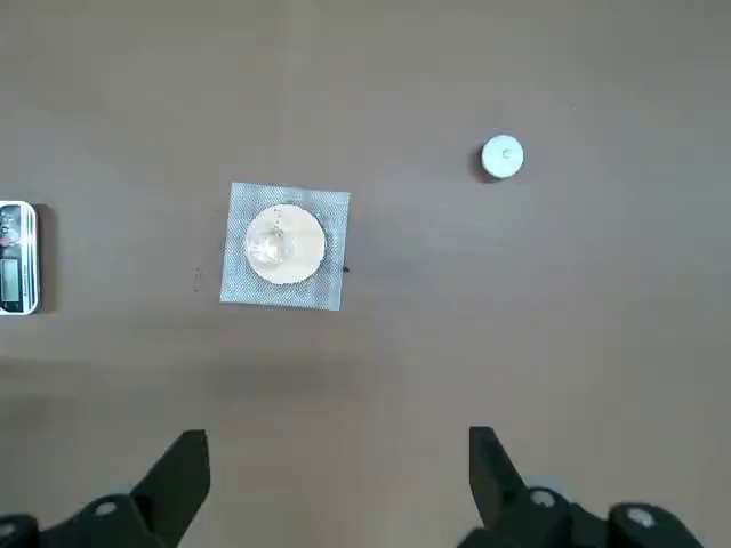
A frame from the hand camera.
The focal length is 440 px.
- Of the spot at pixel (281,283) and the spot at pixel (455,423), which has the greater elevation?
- the spot at pixel (281,283)
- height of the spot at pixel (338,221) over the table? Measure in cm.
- approximately 12.9 cm
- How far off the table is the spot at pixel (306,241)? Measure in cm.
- approximately 13.6 cm
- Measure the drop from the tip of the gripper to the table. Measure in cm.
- approximately 44.2 cm
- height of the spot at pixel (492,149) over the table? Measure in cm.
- approximately 3.3 cm
